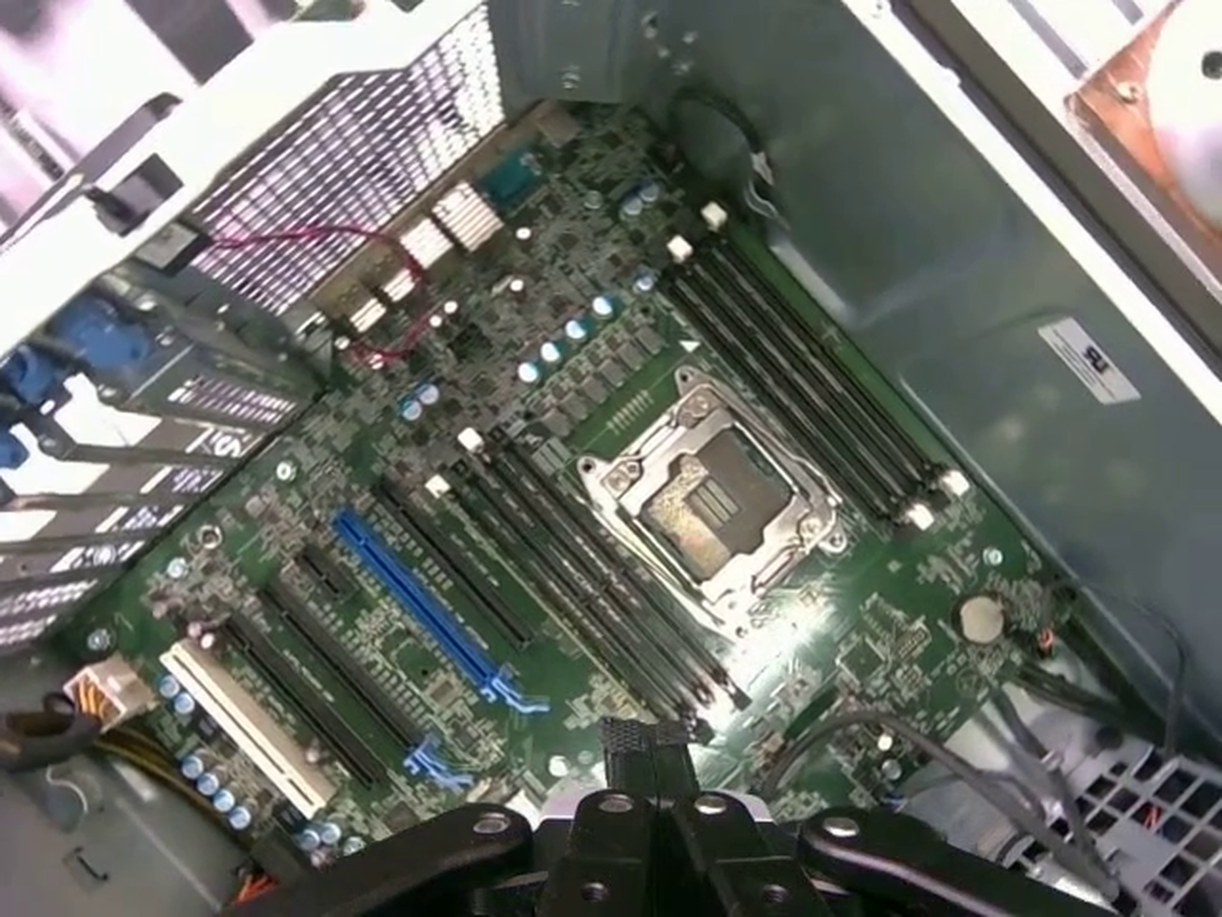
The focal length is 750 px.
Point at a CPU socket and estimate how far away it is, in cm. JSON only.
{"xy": [707, 497], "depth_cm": 31.8}
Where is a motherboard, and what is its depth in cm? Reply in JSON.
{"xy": [631, 491], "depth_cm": 31.0}
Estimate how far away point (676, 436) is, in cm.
31.3
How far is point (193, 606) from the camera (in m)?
0.307
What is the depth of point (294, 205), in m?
0.224
